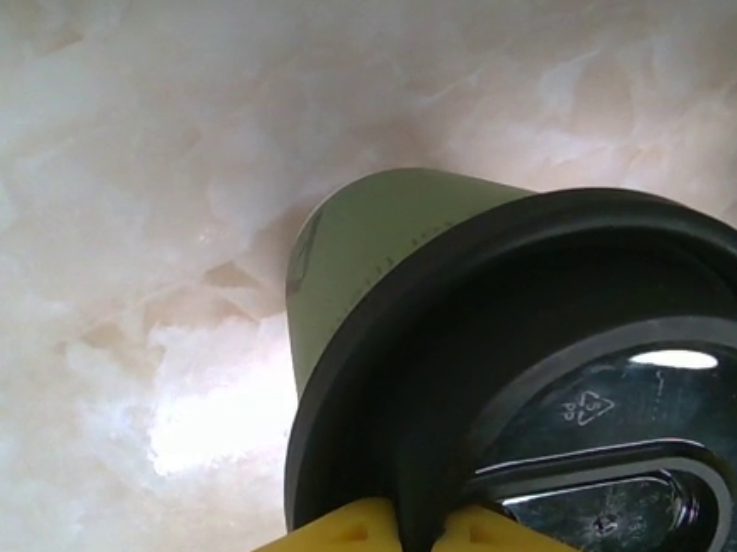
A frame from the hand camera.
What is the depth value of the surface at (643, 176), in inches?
Approximately 8.0 in.
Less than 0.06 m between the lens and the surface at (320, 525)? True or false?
false
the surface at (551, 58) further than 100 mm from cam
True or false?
true
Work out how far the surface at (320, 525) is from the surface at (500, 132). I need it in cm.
13.5 cm
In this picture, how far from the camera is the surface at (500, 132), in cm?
That's 18.8 cm.
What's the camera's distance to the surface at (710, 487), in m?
About 0.091 m.
